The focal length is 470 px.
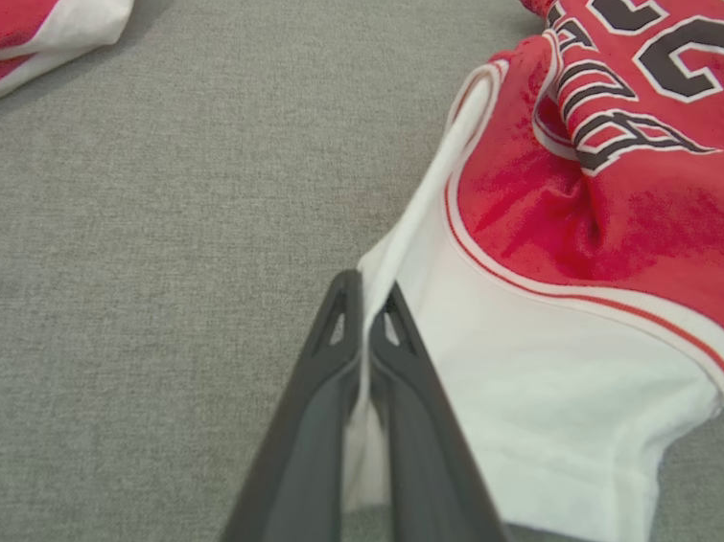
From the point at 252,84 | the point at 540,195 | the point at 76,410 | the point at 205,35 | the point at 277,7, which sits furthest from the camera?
the point at 277,7

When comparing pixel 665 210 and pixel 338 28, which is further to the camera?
pixel 338 28

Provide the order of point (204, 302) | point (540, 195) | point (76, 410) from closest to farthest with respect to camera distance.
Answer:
point (76, 410) → point (204, 302) → point (540, 195)

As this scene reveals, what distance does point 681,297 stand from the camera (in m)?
0.150

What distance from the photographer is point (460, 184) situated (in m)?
0.174

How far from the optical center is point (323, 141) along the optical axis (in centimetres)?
20.9

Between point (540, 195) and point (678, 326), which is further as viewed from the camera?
point (540, 195)

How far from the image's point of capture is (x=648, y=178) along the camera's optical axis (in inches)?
6.51

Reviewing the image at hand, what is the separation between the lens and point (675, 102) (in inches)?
7.79

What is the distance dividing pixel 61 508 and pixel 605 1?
0.312m

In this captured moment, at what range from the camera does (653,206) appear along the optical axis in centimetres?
16.3

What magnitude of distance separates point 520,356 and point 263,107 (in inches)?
6.22

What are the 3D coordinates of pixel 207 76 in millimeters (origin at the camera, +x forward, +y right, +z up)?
(225, -76, 97)

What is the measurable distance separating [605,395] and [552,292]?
0.039 m

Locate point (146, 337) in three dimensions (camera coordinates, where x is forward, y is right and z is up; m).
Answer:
(0.152, -0.071, -0.022)

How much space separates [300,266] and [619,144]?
129 millimetres

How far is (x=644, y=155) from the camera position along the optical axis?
17.1 cm

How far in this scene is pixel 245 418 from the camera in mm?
144

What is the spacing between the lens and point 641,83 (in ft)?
0.671

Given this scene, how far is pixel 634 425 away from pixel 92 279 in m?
0.177

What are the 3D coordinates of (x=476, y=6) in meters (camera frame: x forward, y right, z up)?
(0.311, 0.077, 0.180)

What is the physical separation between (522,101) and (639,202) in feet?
0.198

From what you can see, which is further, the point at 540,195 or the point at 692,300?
the point at 540,195
